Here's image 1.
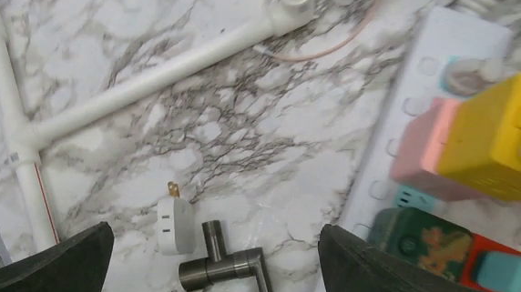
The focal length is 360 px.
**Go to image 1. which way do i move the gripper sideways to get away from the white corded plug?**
right

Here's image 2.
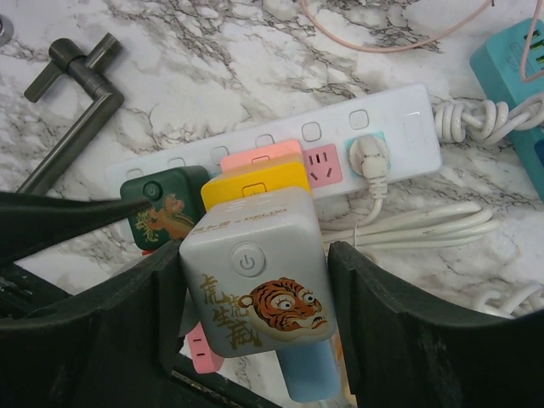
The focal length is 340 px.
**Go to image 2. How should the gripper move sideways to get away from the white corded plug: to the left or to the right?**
left

